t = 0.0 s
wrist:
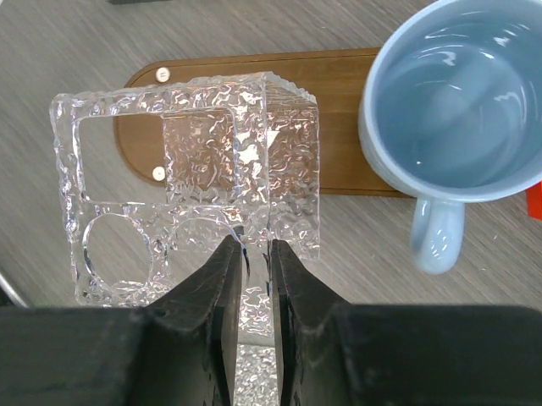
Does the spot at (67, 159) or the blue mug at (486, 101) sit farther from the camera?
blue mug at (486, 101)
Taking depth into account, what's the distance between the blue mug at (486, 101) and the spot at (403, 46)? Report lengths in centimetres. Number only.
8.4
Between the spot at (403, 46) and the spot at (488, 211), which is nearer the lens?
spot at (403, 46)
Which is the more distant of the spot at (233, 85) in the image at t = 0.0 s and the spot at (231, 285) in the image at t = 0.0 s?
spot at (233, 85) in the image at t = 0.0 s
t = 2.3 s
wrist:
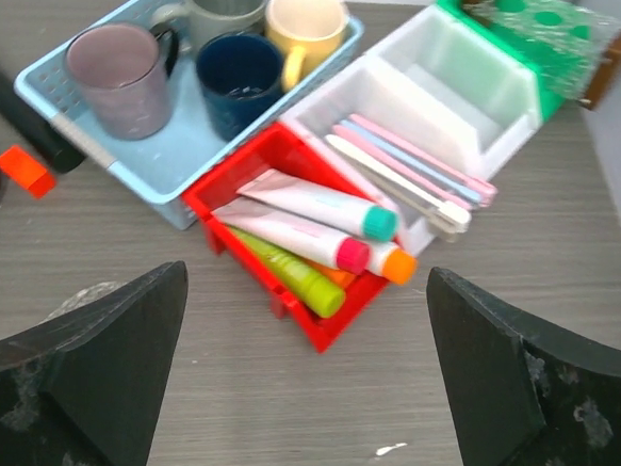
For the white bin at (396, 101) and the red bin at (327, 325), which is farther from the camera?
white bin
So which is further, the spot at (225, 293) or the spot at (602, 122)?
spot at (602, 122)
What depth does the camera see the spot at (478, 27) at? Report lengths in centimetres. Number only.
50.4
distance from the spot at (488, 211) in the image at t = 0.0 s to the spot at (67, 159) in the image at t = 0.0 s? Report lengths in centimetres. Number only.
26.5
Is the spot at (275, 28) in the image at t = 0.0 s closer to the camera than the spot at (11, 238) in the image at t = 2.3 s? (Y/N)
Y
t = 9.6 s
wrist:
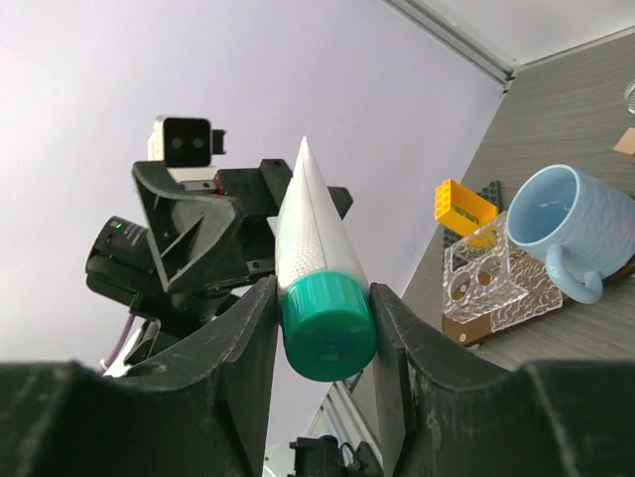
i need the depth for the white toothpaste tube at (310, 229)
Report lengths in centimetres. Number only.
15.3
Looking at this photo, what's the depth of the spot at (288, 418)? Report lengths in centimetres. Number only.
91.2
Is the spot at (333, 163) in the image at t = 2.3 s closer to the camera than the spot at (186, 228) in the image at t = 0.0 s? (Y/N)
N
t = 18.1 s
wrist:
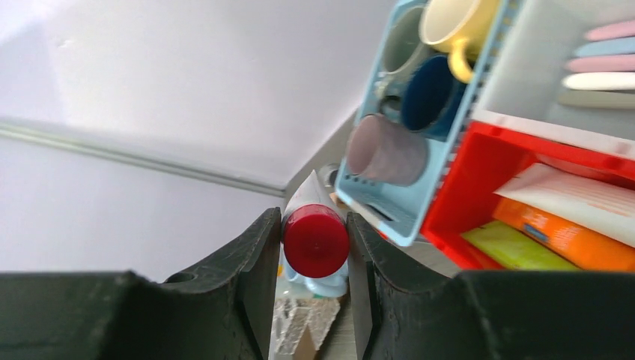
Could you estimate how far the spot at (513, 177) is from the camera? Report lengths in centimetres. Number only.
32.4
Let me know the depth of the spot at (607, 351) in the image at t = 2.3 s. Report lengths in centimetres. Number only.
8.2
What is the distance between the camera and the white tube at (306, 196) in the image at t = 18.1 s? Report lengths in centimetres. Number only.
14.9
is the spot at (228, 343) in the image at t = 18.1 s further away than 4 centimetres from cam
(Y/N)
Y
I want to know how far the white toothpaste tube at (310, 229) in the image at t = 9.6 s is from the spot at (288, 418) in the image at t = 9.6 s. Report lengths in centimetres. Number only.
85.3
